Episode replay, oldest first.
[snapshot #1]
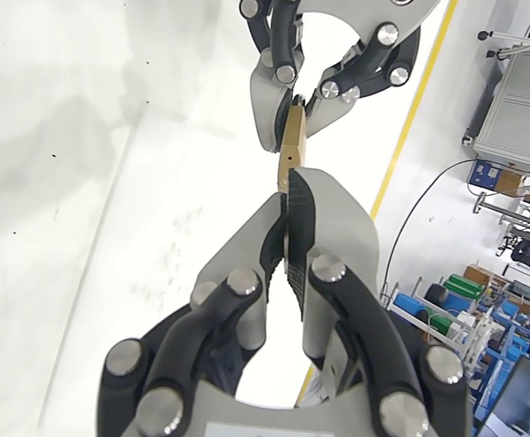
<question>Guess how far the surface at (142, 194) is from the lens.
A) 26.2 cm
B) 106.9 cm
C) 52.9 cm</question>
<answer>A</answer>
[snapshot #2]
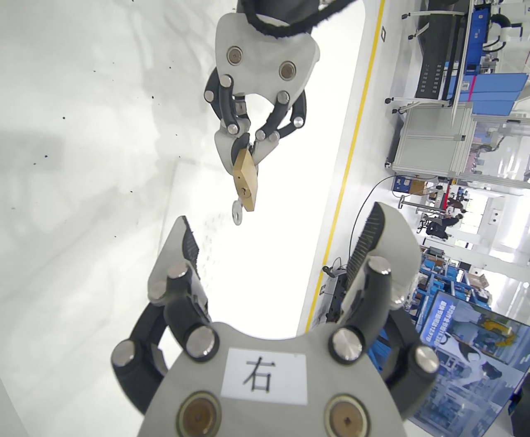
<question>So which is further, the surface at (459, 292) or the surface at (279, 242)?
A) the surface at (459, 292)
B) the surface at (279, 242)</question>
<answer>A</answer>
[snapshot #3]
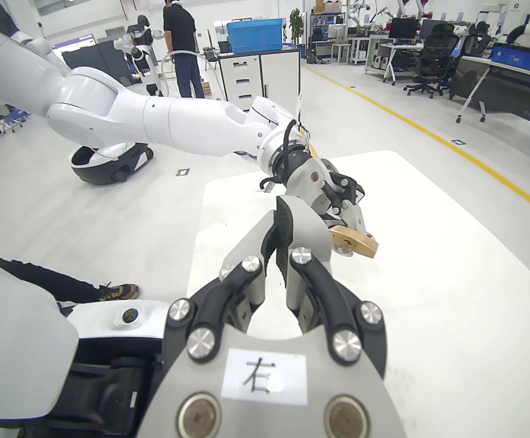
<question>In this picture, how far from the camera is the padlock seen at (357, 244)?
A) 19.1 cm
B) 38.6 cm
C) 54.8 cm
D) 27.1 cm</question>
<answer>A</answer>
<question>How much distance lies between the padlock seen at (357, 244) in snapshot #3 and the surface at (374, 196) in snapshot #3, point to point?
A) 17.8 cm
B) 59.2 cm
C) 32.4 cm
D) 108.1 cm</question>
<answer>C</answer>
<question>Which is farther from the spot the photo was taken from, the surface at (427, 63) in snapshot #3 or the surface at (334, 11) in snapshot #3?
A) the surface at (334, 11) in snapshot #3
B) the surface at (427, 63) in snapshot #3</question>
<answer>A</answer>
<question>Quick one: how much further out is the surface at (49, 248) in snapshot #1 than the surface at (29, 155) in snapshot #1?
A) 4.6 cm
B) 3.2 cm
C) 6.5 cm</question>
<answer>B</answer>
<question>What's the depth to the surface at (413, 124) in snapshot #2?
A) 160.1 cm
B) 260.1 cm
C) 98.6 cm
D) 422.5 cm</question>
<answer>B</answer>
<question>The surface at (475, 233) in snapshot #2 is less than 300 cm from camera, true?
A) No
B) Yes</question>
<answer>A</answer>
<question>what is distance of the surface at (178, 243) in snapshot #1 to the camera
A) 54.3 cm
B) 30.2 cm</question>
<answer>B</answer>
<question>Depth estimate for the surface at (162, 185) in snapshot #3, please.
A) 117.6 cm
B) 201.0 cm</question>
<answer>B</answer>
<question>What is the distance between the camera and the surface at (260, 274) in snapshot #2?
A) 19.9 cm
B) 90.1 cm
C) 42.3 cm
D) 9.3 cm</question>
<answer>C</answer>
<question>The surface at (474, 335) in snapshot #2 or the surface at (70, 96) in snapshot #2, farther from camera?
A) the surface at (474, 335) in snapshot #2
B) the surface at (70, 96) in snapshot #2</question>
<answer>A</answer>
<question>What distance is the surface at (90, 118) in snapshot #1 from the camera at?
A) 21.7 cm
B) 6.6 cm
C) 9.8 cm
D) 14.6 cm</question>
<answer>A</answer>
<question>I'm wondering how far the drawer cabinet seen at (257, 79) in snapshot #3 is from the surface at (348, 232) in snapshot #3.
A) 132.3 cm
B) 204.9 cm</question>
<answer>B</answer>
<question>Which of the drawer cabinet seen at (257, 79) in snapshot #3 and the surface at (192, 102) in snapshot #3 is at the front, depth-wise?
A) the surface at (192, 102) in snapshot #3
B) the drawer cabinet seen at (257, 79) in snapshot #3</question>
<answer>A</answer>
